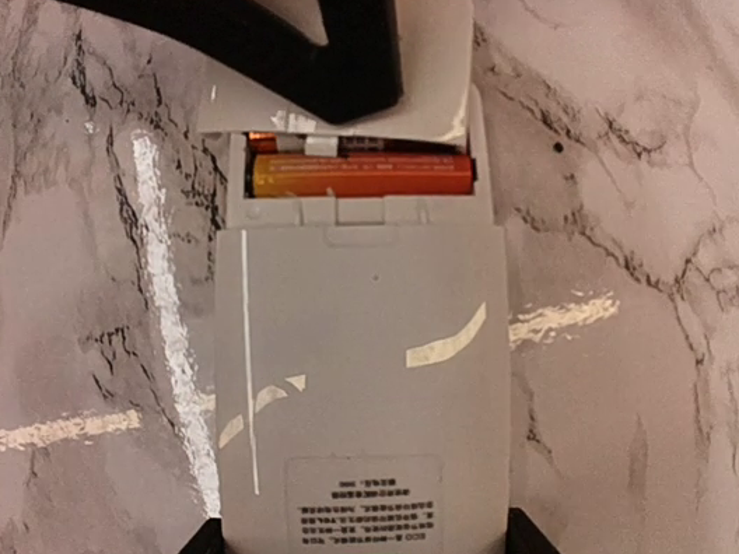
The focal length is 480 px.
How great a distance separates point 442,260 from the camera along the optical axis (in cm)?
8.6

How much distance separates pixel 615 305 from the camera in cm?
10.3

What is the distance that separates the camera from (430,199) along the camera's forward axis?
0.09m

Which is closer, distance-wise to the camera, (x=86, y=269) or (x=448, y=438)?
(x=448, y=438)

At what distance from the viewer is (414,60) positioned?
0.08 meters

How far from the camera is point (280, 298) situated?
0.08m

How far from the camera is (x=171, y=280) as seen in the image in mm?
102

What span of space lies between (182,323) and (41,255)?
4.4 centimetres

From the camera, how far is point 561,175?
0.11 meters

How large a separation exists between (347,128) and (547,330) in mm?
61

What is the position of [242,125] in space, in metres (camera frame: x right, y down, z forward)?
(-0.024, -0.029, 0.088)

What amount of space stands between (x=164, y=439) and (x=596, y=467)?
0.10 meters

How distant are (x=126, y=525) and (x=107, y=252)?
0.213ft

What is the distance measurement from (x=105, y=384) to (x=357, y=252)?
0.218 feet

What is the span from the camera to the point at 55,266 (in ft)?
0.33

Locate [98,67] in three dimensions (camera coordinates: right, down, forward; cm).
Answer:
(-7.3, -5.8, 10.9)

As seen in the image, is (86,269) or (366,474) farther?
(86,269)

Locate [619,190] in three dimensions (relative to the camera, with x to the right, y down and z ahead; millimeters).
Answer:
(62, -22, 108)

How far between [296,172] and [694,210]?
0.335 ft

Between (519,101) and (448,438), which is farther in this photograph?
(519,101)

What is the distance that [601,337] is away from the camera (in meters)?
0.10
